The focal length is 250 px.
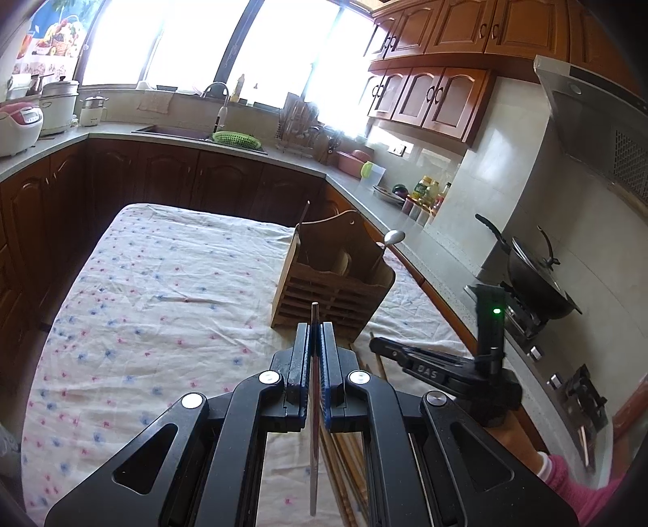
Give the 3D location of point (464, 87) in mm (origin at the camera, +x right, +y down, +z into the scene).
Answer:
(718, -840, 785)

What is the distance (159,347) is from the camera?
25.4 cm

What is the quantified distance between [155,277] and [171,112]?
5.238ft

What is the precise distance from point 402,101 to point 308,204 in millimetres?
866

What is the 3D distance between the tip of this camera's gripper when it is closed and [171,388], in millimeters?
204

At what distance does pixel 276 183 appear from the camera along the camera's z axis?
131.6 centimetres

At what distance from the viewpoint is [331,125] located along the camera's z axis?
72.63 inches

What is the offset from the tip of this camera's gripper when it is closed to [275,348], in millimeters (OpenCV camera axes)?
(-50, 79, 200)

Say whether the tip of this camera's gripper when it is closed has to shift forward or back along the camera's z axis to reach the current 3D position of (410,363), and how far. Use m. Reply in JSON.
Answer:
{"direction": "forward", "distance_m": 0.065}

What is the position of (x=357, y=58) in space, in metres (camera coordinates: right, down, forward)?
(0.382, -1.737, 1.539)

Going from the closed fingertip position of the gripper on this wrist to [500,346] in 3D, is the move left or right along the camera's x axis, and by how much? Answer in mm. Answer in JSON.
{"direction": "right", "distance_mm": 159}

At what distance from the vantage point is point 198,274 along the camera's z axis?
0.392 metres

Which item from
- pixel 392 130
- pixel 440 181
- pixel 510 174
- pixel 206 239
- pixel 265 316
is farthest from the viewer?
pixel 392 130

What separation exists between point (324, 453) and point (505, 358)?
462mm

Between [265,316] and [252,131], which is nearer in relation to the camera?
[265,316]

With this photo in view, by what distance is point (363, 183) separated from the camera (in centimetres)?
145.3

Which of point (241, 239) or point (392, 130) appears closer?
point (241, 239)

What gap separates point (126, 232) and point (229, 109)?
1439 mm

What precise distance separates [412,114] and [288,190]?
83.5 centimetres

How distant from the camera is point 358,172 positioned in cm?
165.7

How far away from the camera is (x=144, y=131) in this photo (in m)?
1.053

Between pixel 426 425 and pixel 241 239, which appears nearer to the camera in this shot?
pixel 426 425

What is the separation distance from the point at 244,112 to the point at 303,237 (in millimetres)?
1583

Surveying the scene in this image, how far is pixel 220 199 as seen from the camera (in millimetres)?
1276

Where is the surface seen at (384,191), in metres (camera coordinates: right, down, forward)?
(0.429, -0.446, 1.399)

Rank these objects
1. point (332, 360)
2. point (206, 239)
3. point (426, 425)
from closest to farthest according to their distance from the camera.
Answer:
1. point (426, 425)
2. point (332, 360)
3. point (206, 239)

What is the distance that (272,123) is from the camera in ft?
5.122
